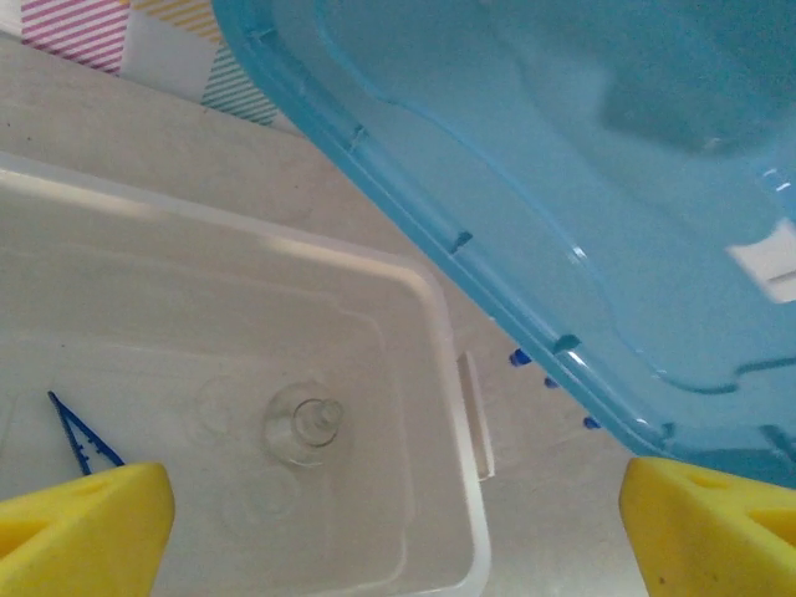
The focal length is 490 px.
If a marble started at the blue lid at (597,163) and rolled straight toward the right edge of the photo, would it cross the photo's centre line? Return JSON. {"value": "no"}
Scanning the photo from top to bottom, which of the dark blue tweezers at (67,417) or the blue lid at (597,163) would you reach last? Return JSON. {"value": "the dark blue tweezers"}
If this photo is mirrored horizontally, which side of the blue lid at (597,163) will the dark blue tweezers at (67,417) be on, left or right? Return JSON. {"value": "right"}
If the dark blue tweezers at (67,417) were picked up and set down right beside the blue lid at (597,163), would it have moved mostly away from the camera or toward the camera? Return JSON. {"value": "toward the camera"}
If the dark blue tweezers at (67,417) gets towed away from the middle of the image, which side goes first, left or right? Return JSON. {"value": "left"}
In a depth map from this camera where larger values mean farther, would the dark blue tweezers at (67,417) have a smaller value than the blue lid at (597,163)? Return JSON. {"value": "no"}
